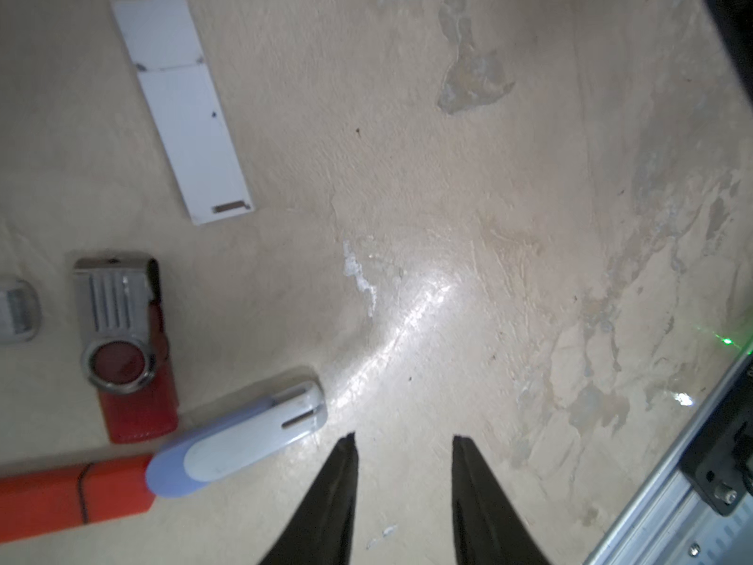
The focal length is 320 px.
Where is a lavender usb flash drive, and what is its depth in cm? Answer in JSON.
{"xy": [236, 434], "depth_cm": 11.0}
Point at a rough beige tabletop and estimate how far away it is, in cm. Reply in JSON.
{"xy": [401, 318], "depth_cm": 12.9}
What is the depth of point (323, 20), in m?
0.101
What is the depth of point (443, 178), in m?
0.124
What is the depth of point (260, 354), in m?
0.113
